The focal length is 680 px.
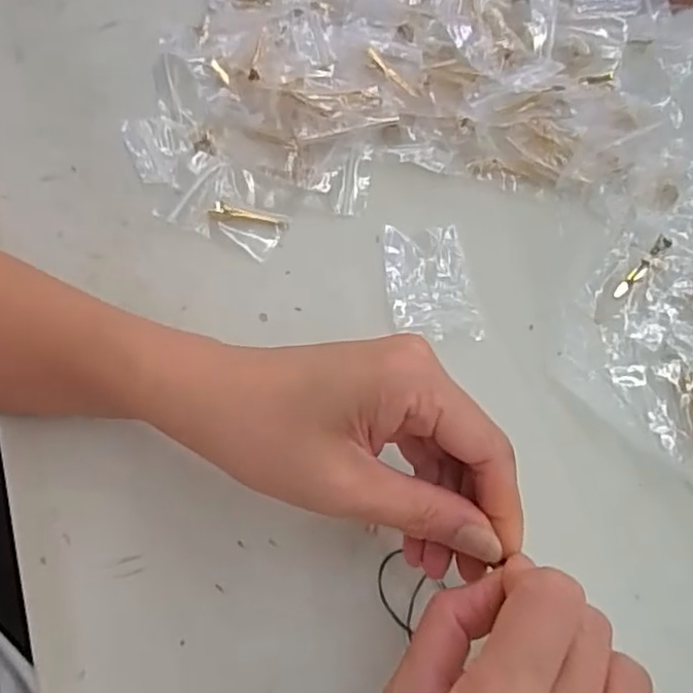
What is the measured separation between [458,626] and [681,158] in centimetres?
29.4

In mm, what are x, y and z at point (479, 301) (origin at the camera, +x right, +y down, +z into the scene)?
(71, -24, 358)

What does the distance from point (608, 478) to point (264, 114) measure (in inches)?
10.97

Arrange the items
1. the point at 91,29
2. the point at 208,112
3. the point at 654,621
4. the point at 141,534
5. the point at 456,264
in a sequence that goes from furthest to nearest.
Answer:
1. the point at 91,29
2. the point at 208,112
3. the point at 456,264
4. the point at 141,534
5. the point at 654,621

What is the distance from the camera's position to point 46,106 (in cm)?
43.3

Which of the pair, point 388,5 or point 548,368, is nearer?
point 548,368

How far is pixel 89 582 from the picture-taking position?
0.306 metres

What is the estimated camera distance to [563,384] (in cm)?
33.9

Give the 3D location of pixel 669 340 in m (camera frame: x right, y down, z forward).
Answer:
(0.168, -0.003, 0.340)

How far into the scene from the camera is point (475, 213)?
0.384 metres

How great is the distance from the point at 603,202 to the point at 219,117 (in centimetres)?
23.3

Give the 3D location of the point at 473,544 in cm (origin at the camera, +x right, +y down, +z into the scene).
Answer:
(4.6, 7.1, 24.5)

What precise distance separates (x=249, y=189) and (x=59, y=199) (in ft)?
0.357

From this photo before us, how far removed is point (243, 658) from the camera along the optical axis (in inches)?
11.42

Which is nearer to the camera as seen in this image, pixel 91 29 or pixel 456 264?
pixel 456 264

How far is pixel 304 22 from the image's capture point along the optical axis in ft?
1.413

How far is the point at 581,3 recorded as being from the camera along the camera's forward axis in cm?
42.8

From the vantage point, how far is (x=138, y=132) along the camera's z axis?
41.0 cm

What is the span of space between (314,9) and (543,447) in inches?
12.38

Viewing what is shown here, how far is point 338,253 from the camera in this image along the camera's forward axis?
0.377 m

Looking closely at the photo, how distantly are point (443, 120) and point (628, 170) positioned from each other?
0.370ft

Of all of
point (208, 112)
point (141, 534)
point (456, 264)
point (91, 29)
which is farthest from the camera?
point (91, 29)

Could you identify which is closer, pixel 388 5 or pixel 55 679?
pixel 55 679
